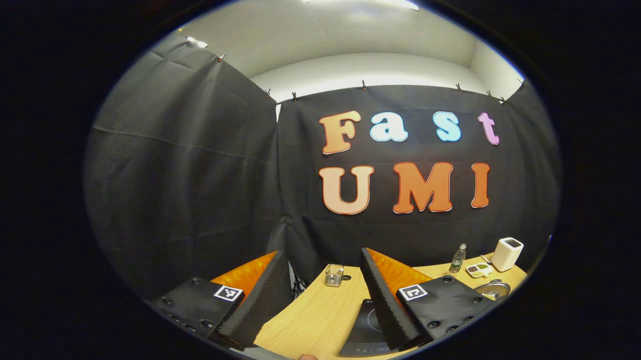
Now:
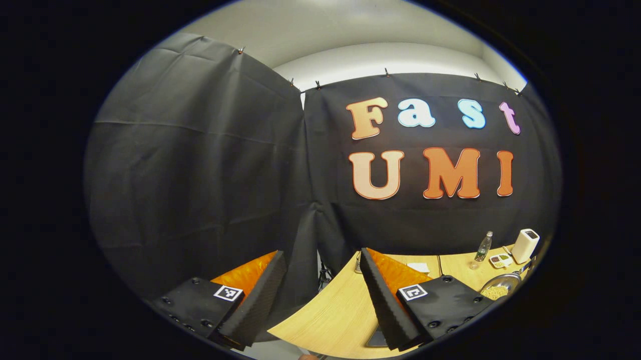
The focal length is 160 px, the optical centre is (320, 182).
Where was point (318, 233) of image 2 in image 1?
[289, 246]
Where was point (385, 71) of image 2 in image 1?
[363, 83]
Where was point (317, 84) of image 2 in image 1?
[294, 95]
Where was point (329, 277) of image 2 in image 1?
[303, 288]
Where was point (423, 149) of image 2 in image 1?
[394, 164]
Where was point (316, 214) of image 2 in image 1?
[286, 227]
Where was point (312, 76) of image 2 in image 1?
[289, 87]
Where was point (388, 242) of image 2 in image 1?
[360, 255]
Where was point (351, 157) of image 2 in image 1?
[321, 172]
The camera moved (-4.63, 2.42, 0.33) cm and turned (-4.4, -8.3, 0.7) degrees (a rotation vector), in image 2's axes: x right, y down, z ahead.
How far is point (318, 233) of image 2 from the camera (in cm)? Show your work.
Match in image 1: (289, 246)
Lens distortion: too large to triangulate
Depth by eye ≈ 110.7 cm
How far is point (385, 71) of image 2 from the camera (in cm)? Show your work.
Match in image 1: (363, 83)
Lens distortion: too large to triangulate
Depth by eye ≈ 84.4 cm
